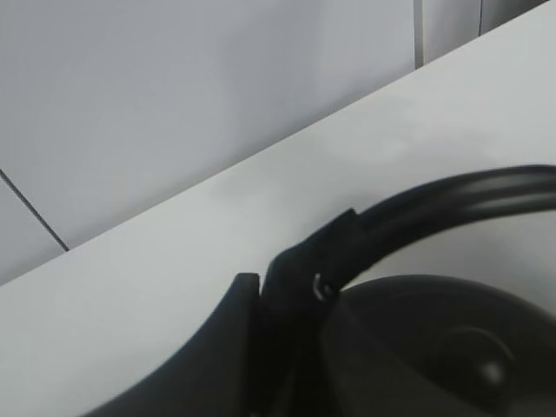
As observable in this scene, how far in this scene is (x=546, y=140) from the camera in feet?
1.104

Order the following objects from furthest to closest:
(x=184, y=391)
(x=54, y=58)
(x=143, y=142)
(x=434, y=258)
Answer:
(x=143, y=142) > (x=54, y=58) > (x=434, y=258) > (x=184, y=391)

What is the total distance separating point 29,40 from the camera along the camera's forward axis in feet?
0.973

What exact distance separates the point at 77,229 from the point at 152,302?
0.123m

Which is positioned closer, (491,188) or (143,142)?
(491,188)

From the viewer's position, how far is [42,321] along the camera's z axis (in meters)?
0.332

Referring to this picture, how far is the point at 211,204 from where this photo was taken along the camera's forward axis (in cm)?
38.8

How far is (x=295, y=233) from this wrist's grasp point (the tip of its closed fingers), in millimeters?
212

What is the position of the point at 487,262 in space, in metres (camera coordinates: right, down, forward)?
(0.131, 0.045, 0.268)

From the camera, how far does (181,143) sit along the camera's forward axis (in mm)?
397

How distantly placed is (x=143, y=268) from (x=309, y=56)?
0.249m

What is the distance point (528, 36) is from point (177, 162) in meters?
0.394

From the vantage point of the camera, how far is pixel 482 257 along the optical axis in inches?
10.70

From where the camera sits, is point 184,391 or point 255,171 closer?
point 184,391

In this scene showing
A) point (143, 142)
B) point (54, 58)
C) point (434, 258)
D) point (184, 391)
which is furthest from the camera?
point (143, 142)

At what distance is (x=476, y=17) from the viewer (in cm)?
52.6

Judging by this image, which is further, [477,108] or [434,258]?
[477,108]

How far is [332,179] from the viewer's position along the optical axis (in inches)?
14.60

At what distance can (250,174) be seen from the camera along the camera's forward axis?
1.338 ft

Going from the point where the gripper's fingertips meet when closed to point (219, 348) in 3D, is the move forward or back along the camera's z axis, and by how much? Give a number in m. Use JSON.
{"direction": "back", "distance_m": 0.043}

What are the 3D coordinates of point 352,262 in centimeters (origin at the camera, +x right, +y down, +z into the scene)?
(1.6, 1.5, 8.9)

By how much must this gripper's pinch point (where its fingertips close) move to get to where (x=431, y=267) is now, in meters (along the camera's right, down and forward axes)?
(0.100, 0.018, 0.156)

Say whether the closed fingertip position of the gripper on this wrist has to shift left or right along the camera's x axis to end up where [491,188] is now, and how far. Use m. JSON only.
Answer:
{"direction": "right", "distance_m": 0.041}

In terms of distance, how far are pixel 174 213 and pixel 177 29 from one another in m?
0.158

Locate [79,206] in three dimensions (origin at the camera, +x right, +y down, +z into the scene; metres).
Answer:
(-0.173, 0.015, 0.379)

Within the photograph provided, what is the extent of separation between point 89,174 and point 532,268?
33.6 centimetres

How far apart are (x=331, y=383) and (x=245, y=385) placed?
0.050ft
